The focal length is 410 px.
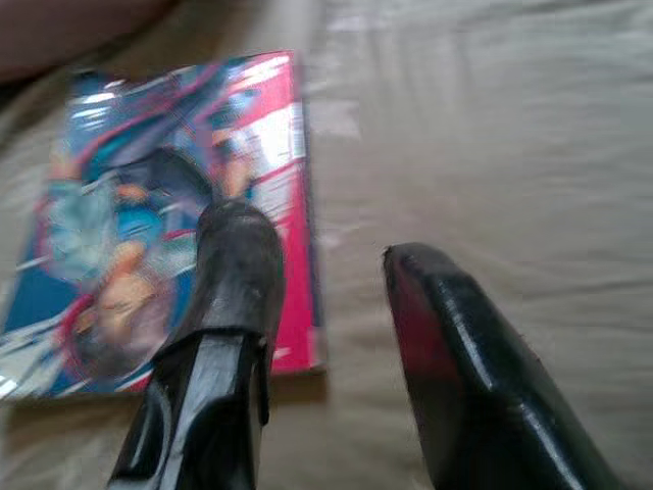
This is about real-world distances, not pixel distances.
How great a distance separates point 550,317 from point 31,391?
0.766ft

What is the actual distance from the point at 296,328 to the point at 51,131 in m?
0.22

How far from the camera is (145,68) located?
284 mm

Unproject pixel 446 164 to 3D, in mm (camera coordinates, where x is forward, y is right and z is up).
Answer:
(224, 70, 44)

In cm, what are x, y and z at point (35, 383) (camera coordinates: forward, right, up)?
(18.4, -12.8, -6.2)

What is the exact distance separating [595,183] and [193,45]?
0.27 m

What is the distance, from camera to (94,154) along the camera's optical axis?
24.6 cm

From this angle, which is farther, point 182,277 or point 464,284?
point 182,277

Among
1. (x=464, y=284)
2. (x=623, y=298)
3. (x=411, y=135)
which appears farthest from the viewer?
(x=411, y=135)

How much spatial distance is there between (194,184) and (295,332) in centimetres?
10.5

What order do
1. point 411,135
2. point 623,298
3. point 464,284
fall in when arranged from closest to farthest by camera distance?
1. point 464,284
2. point 623,298
3. point 411,135

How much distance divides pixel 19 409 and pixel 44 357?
0.02 m

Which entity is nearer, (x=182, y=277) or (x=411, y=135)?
(x=182, y=277)

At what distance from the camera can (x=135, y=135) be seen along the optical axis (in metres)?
0.25

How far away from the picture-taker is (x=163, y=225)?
21.6cm

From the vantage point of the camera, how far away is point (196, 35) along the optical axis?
0.975 ft

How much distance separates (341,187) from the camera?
0.22 metres

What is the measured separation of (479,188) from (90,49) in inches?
11.23

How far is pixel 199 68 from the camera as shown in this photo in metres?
0.28

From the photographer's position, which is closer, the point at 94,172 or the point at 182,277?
the point at 182,277

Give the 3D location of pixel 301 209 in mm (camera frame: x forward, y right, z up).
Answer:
(215, -10, 18)

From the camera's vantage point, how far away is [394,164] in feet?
0.75

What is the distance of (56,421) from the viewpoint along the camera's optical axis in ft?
0.60
